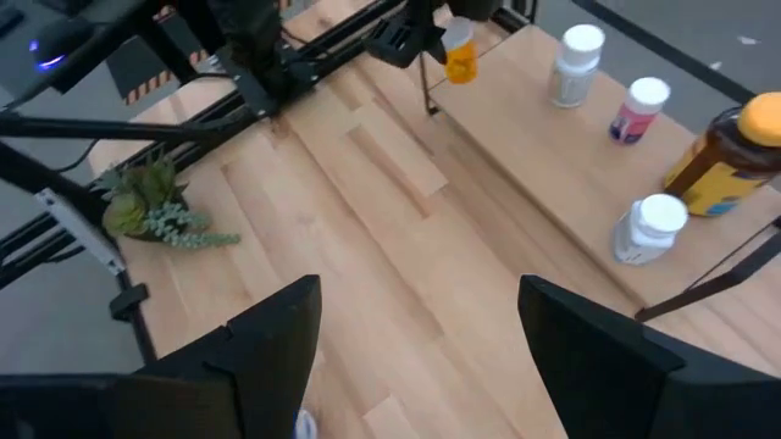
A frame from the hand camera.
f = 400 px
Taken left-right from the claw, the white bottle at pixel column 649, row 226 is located 23.2 cm to the right.
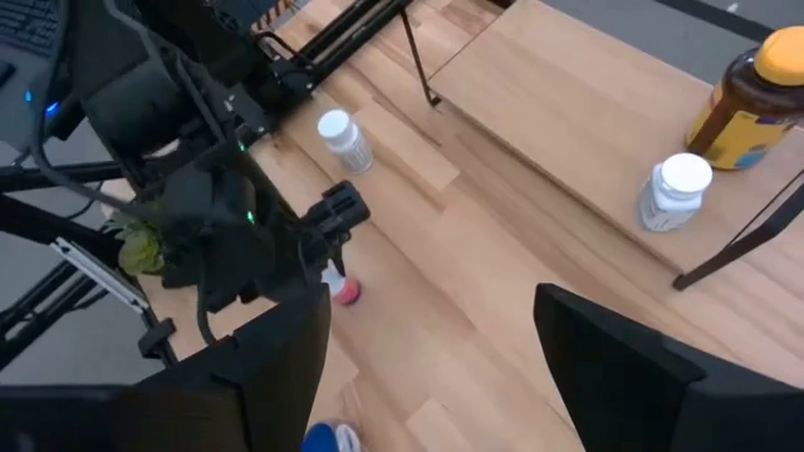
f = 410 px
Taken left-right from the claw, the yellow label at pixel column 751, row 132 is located 30.4 cm to the right.
